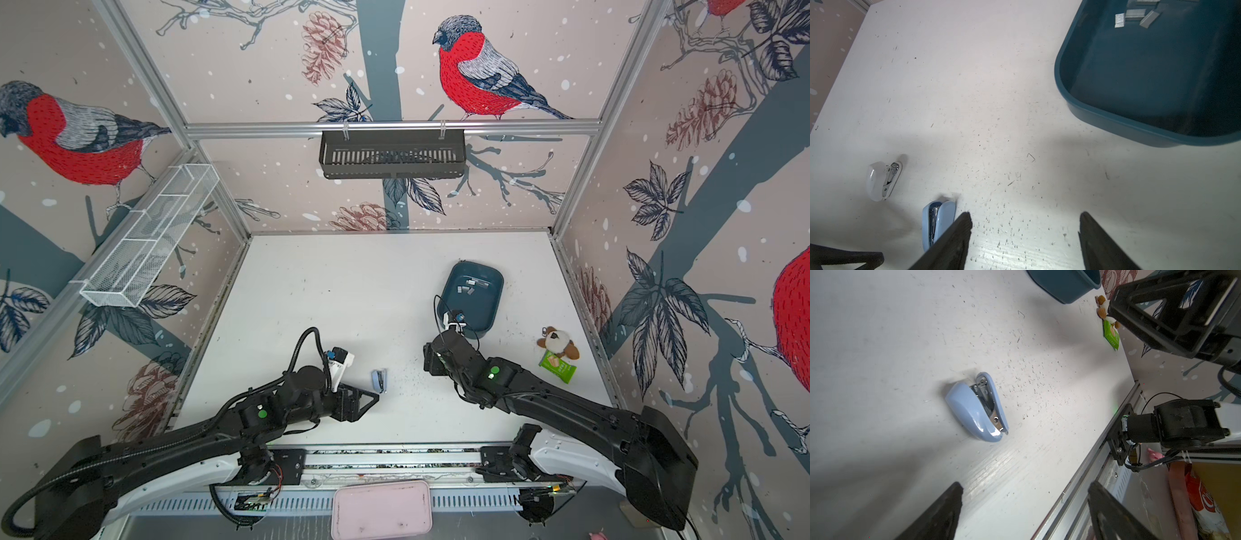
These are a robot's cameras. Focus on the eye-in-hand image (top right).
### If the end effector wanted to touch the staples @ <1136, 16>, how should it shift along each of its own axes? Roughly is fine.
Right 16 cm, then up 13 cm, then forward 20 cm.

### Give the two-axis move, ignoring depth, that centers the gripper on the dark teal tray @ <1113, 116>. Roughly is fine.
Right 8 cm, then up 4 cm.

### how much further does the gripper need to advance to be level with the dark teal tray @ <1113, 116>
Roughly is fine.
~6 cm.

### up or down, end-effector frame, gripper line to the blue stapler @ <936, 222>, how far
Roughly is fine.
Down 10 cm.

